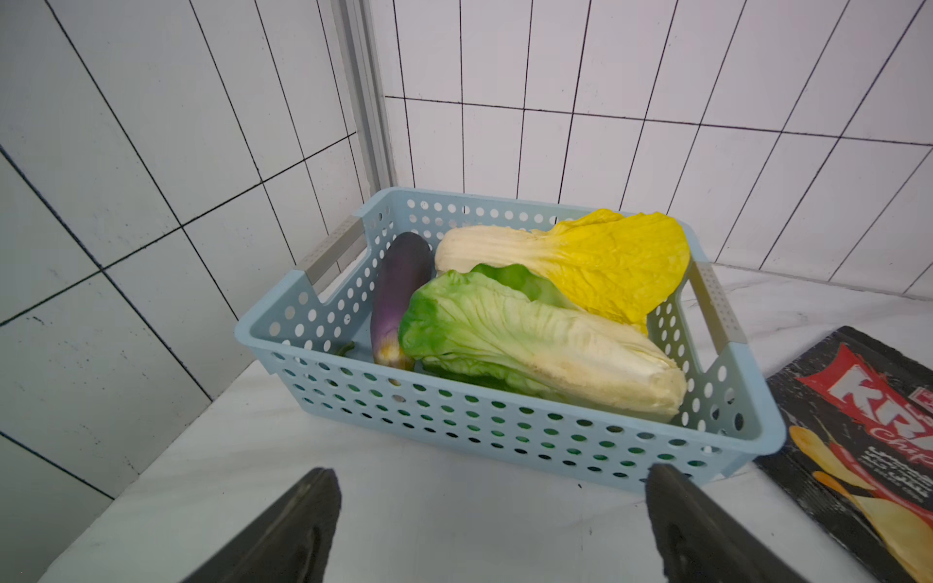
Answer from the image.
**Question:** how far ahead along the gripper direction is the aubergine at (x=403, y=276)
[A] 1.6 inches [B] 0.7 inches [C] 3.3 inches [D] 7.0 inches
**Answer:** [D] 7.0 inches

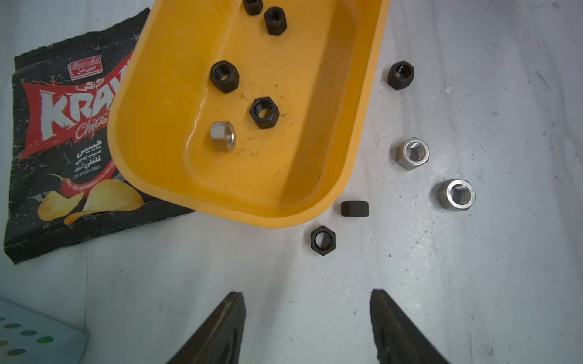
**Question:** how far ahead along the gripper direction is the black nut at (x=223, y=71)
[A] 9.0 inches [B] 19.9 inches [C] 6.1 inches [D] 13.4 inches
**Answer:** [C] 6.1 inches

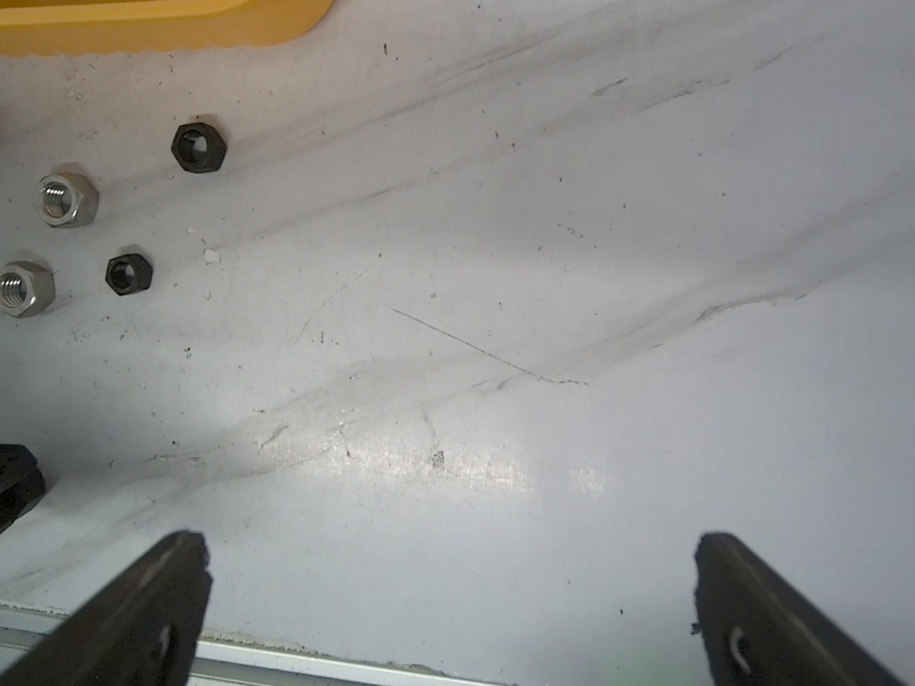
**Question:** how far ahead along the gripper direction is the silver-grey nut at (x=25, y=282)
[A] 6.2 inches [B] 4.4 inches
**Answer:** [A] 6.2 inches

